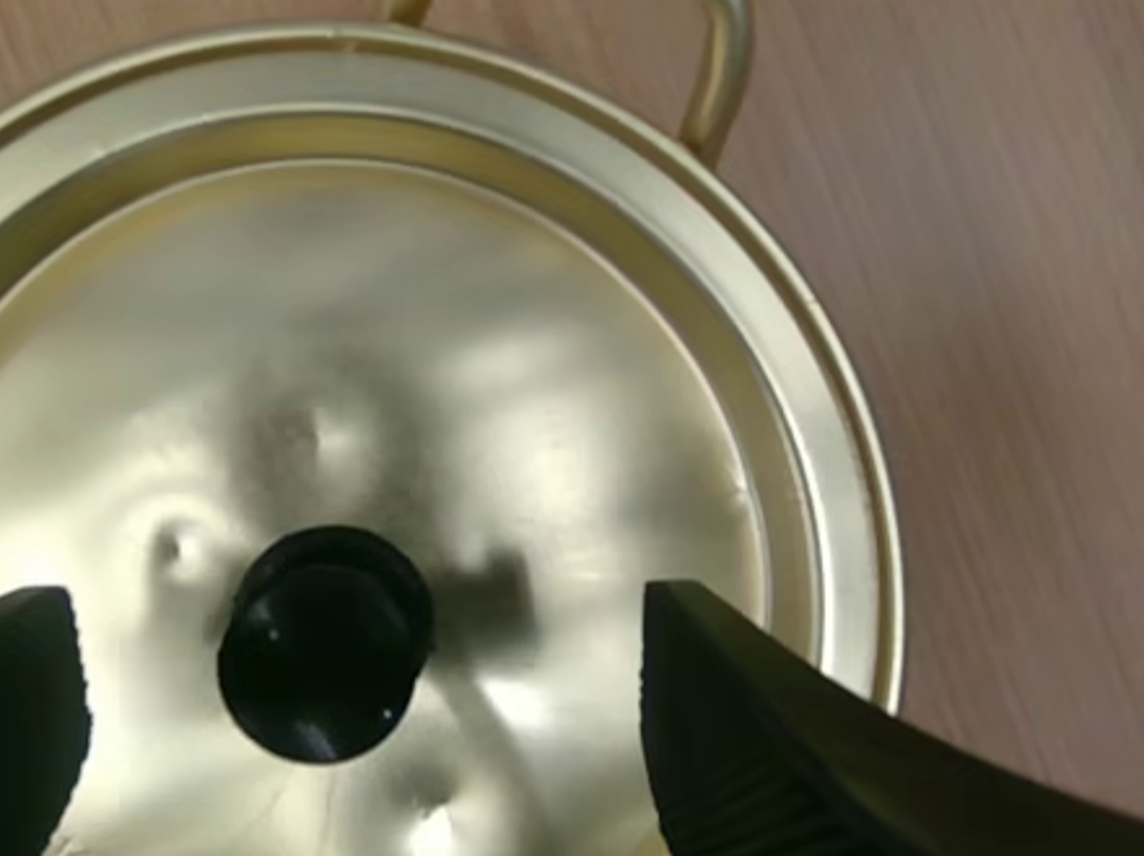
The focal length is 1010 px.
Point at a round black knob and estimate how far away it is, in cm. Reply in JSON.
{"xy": [325, 644], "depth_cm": 12.1}
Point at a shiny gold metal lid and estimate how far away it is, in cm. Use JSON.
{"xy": [398, 341], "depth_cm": 15.2}
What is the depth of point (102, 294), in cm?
15.2
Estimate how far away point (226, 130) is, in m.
0.15
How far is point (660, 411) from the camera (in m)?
0.15
